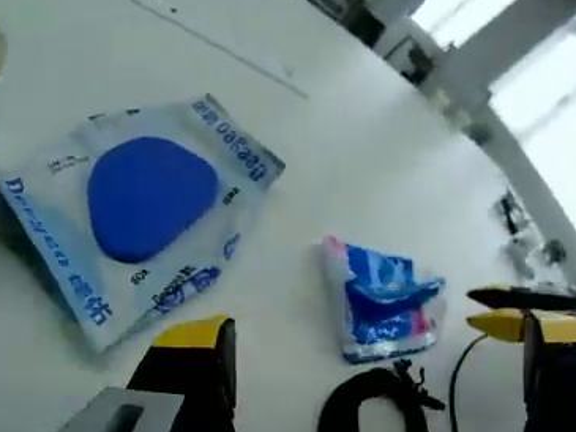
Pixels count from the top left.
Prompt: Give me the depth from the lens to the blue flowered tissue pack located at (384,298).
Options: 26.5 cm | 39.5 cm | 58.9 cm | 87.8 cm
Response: 26.5 cm

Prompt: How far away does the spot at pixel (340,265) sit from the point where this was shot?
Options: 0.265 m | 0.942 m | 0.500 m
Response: 0.265 m

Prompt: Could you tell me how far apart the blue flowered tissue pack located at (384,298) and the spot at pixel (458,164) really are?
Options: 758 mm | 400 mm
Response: 758 mm

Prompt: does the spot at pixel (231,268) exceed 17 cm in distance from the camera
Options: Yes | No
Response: Yes

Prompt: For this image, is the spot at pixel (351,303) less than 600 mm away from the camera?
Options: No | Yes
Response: Yes

